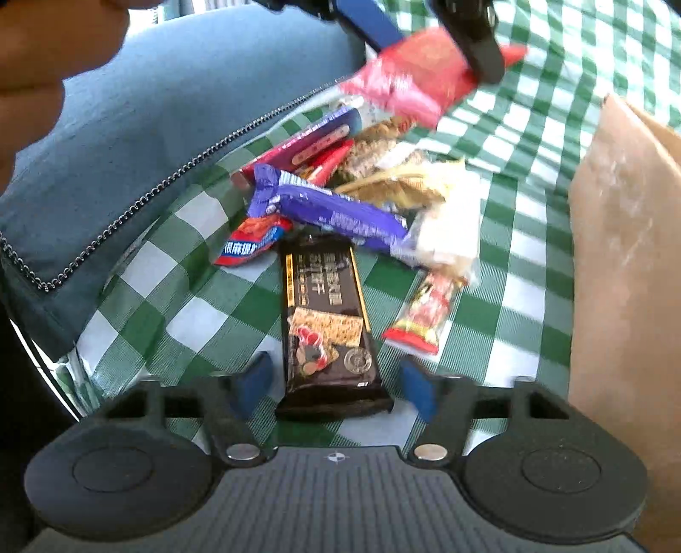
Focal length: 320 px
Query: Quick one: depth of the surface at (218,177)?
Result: roughly 22.8 centimeters
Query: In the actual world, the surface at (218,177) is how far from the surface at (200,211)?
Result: roughly 3.8 centimeters
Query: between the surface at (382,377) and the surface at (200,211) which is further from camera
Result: the surface at (200,211)
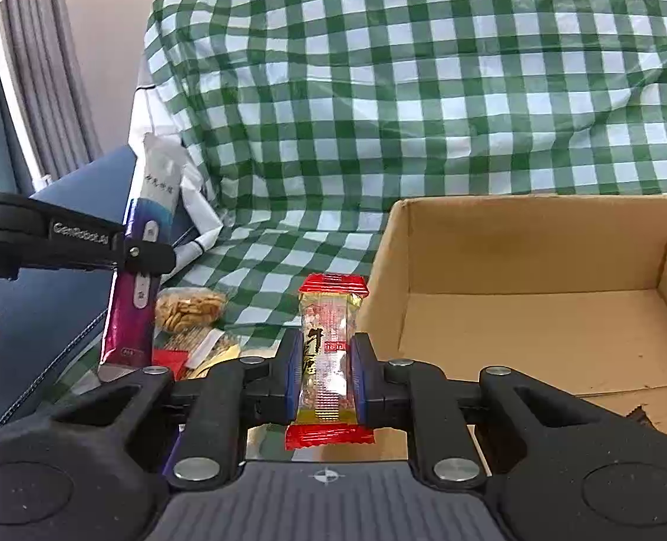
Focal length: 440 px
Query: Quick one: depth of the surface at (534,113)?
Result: roughly 51.8 centimeters
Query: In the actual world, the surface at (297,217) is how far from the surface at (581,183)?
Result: roughly 41.3 centimeters
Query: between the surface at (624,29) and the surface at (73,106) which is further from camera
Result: the surface at (73,106)
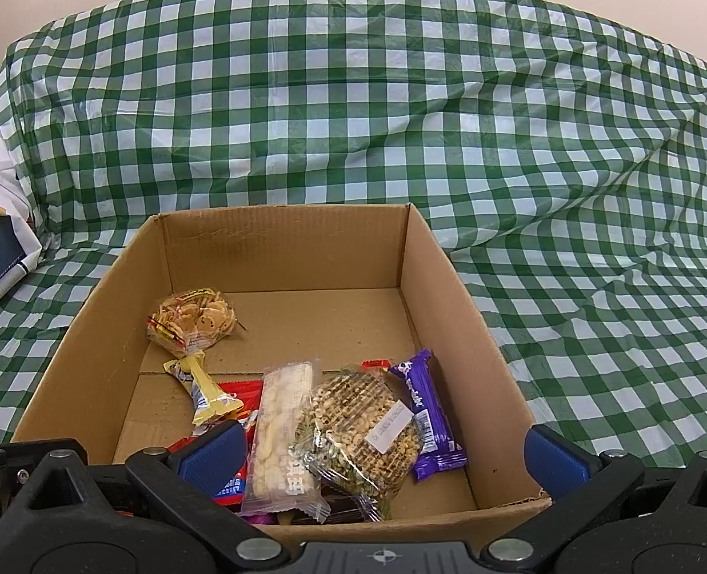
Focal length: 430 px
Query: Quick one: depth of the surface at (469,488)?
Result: roughly 26.2 centimeters
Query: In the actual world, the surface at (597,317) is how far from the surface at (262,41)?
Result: roughly 63.0 centimeters
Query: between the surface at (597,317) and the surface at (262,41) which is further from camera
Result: the surface at (262,41)
